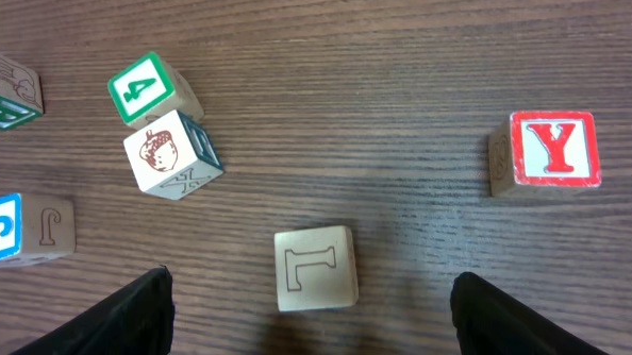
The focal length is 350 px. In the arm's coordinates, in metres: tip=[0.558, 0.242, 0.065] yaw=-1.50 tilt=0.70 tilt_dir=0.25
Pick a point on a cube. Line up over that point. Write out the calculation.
Cube: at (316, 273)
Going straight down, the gripper lands at: (336, 278)
Offset right in the image ≈ -0.008 m
Offset up in the image ≈ 0.002 m
Image right, in the arm's axes = (cos(yaw), sin(yaw)) = (cos(-1.50), sin(-1.50)) = (0.071, -0.997)
Image up, in the arm's axes = (-sin(yaw), cos(yaw)) = (0.997, 0.071)
Move = offset right × image right + offset up × image up = -0.008 × (0.071, -0.997) + 0.002 × (0.997, 0.071) = (0.001, 0.008) m
Goal = tip + move = (0.558, 0.242) + (0.001, 0.008) = (0.559, 0.250) m
Distance to move = √(0.001² + 0.008²) = 0.008 m
Lined up before moving (within 0.02 m)? 0.008 < 0.02, so yes
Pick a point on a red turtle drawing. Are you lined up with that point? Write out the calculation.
Red turtle drawing: at (158, 151)
Going straight down, the gripper lands at: (336, 278)
Offset right in the image ≈ -0.083 m
Offset up in the image ≈ 0.055 m
Image right, in the arm's axes = (cos(yaw), sin(yaw)) = (cos(-1.50), sin(-1.50)) = (0.071, -0.997)
Image up, in the arm's axes = (-sin(yaw), cos(yaw)) = (0.997, 0.071)
Move = offset right × image right + offset up × image up = -0.083 × (0.071, -0.997) + 0.055 × (0.997, 0.071) = (0.049, 0.087) m
Goal = tip + move = (0.558, 0.242) + (0.049, 0.087) = (0.607, 0.329) m
Distance to move = √(0.049² + 0.087²) = 0.100 m
Lined up (within 0.02 m)? 0.100 ≥ 0.02, so no
